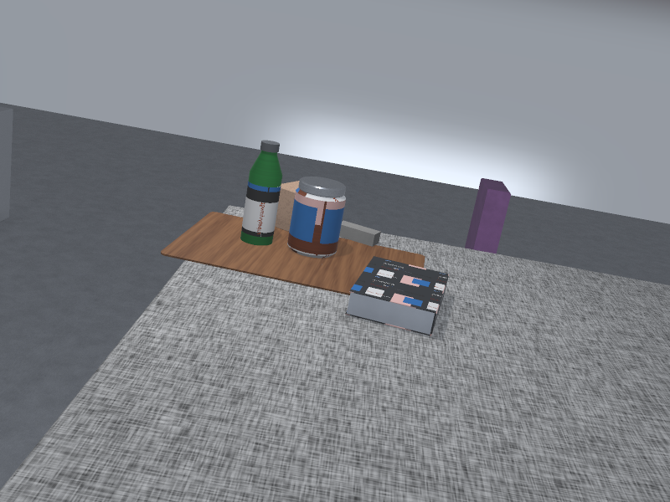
Input: Tell me the distance from the viewpoint to the jar @ (316, 217). Tell me briefly.
Output: Depth: 119.6 centimetres.
Input: How far into the scene is the block @ (359, 233), counting from the camera? Tell me briefly.
Output: Close to 134.0 centimetres.
Input: please estimate depth for the bottle @ (262, 197)
Answer in a sentence.
Output: Its depth is about 120.8 centimetres.
Input: How far away does the spot at pixel (330, 214) sit from the point where this was shot? Answer in a sentence.
Output: That's 120.0 centimetres.
Input: Depth of the book @ (398, 295) from the viewer? Tell me briefly.
Output: Roughly 102.6 centimetres from the viewpoint.
Input: What's the depth to the spot at pixel (333, 203)? Tell me briefly.
Output: Approximately 119.6 centimetres.
Input: How much is the distance from the jar @ (316, 217) to the block @ (359, 233)? Answer in a sentence.
Output: I get 16.3 centimetres.
